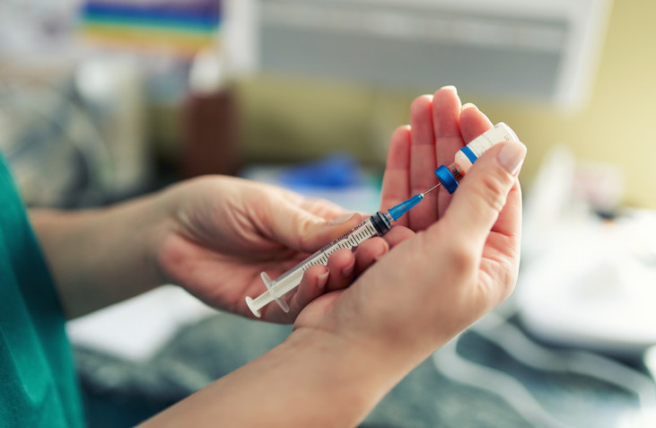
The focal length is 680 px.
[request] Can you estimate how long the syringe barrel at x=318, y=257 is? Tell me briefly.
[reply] 8.9 cm end to end.
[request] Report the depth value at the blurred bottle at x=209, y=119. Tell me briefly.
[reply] Somewhere near 68.4 cm.
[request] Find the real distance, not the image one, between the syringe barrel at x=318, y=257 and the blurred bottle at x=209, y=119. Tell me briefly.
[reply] The distance is about 35.7 cm.
